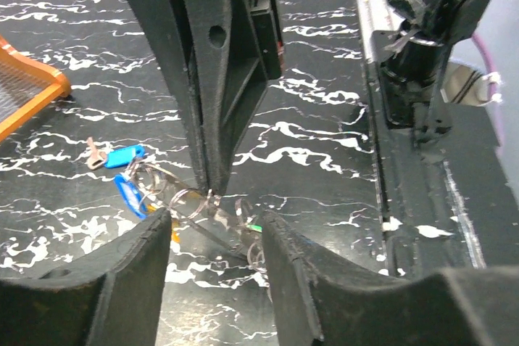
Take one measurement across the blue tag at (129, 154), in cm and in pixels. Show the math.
Physical size ≈ 4.5 cm
Edge pixels: (106, 161), (144, 151)
Size in pixels = sqrt((144 - 106)^2 + (161 - 151)^2) = 39 px
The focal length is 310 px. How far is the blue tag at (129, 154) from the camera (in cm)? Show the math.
Distance = focal length * physical size / size in pixels = 310 * 4.5 / 39 = 35.8 cm
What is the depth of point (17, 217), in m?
0.320
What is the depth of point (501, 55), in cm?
42.8
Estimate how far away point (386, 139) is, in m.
0.355
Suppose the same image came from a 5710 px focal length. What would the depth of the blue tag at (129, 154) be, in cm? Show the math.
Distance = focal length * physical size / size in pixels = 5710 * 4.5 / 39 = 658.8 cm
